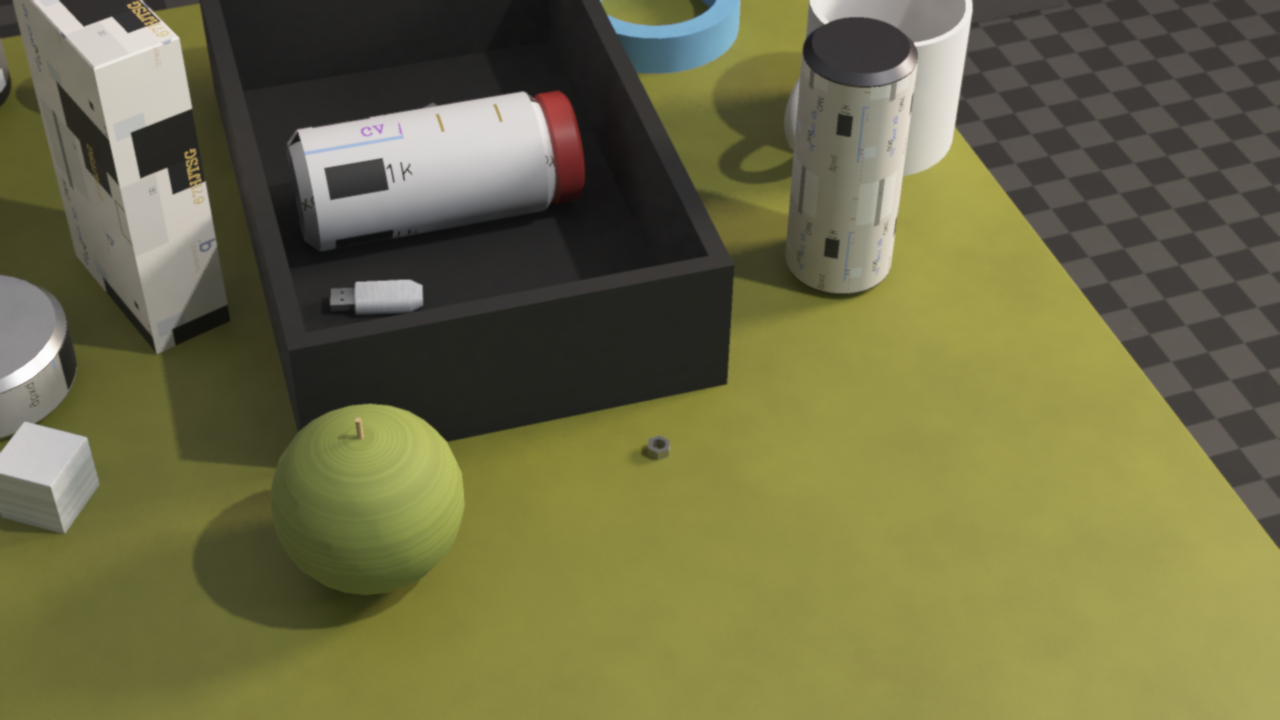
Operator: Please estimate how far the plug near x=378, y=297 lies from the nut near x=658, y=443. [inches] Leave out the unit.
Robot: 6.3
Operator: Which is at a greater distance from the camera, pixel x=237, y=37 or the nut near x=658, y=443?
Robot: pixel x=237, y=37
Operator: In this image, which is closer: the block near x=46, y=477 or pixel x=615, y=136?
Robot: block near x=46, y=477
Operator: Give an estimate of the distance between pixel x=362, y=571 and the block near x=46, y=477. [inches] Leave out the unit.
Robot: 6.0
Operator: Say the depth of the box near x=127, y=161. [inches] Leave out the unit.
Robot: 33.8
